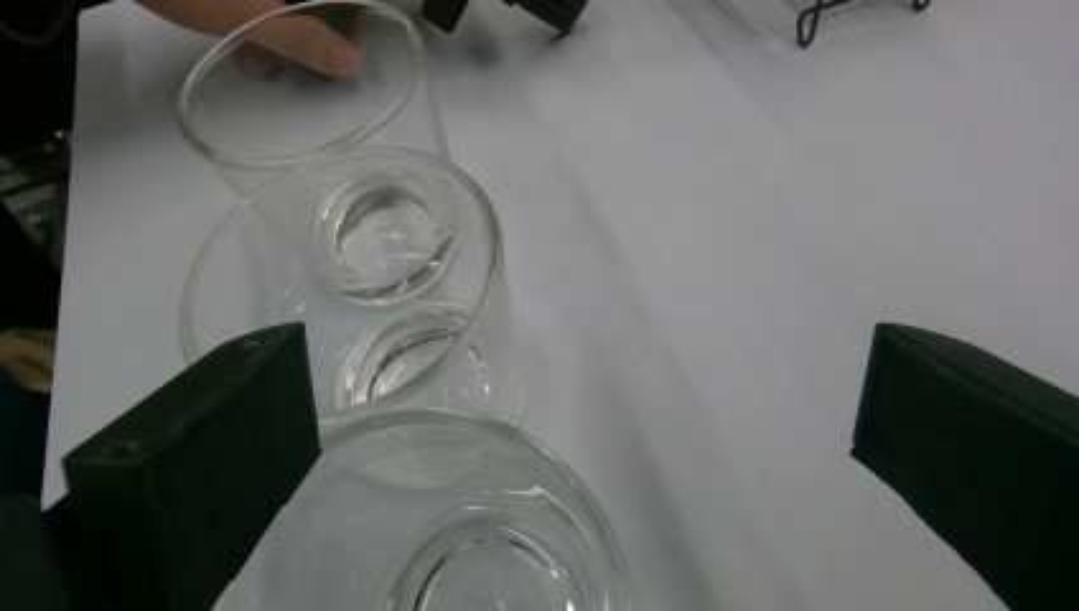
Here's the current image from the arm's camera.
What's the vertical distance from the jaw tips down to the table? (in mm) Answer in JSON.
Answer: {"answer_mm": 81}
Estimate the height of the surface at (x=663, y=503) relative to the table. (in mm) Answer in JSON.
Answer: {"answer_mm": 0}
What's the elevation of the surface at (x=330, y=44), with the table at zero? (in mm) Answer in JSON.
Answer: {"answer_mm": 38}
